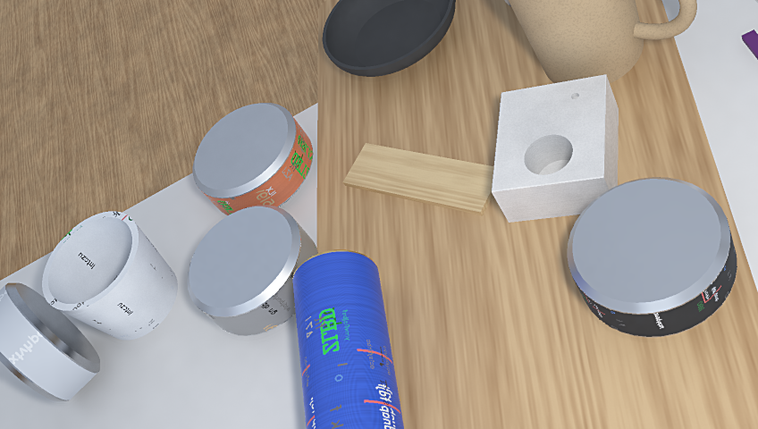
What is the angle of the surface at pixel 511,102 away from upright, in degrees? 90 deg
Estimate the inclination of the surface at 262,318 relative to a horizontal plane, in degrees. 90 deg
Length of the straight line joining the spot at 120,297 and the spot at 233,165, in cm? 12 cm
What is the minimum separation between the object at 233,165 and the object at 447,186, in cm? 3 cm
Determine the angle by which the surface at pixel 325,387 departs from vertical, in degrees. 83 deg
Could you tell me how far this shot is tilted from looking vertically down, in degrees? 43 deg
